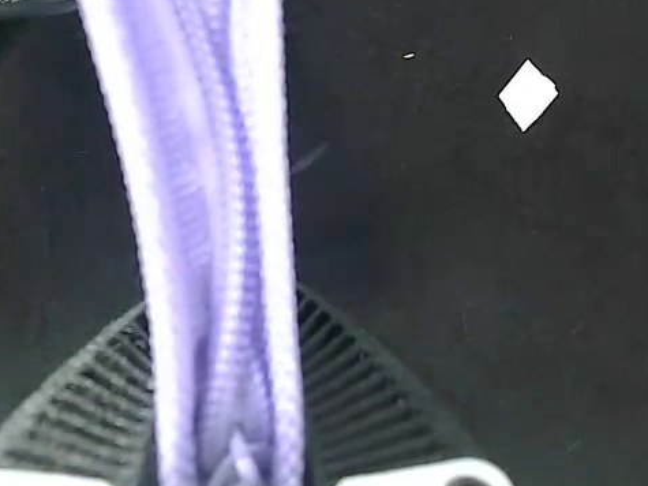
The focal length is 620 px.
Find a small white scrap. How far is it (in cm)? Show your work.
Location: (527, 96)
Opposite edges: (508, 115), (544, 75)
Size in the image = sqrt((544 - 508)^2 + (115 - 75)^2) = 54 px
Real size: about 2.3 cm
Depth = focal length * real size / size in the image = 620 * 2.3 / 54 = 26.4 cm
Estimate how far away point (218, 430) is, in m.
0.102
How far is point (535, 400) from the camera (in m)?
0.284
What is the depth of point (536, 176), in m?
0.276
